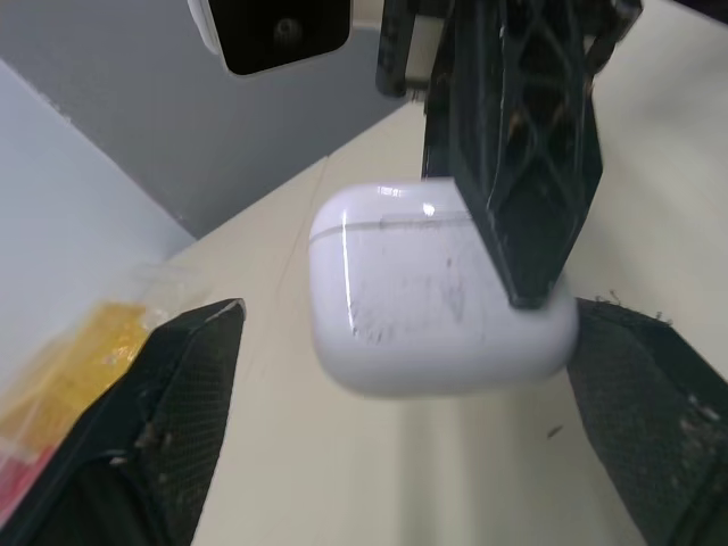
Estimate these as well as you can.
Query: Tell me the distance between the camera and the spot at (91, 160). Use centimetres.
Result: The spot at (91, 160) sits about 74.7 cm away.
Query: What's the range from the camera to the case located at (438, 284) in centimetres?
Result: Roughly 8.0 cm from the viewpoint.
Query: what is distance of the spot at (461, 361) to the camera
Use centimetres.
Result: Roughly 7.8 cm from the viewpoint.
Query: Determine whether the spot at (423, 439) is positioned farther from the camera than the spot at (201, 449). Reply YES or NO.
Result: YES
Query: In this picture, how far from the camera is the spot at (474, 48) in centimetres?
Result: I'd say 8.6 cm.
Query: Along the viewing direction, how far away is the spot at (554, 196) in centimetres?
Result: About 7.6 cm.
